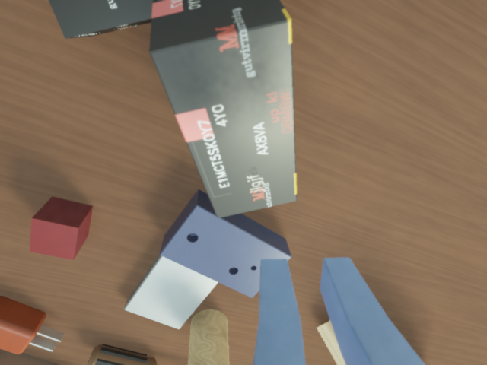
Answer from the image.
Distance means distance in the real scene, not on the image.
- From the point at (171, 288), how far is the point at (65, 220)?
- ~0.08 meters.
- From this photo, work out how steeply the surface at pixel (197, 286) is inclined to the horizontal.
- ~0°.
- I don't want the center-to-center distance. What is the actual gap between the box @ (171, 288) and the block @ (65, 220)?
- ~0.05 meters.
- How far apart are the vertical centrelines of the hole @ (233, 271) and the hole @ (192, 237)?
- ~0.04 meters.
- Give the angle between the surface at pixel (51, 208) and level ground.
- ~90°.
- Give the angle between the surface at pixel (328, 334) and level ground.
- ~49°.
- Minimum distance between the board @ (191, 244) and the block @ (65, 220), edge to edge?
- ~0.05 meters.
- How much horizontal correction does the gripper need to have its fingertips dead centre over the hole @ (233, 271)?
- ~0.07 meters.
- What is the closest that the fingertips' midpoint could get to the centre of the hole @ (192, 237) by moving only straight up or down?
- ~0.06 meters.
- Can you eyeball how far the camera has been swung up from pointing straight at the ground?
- ~27°.
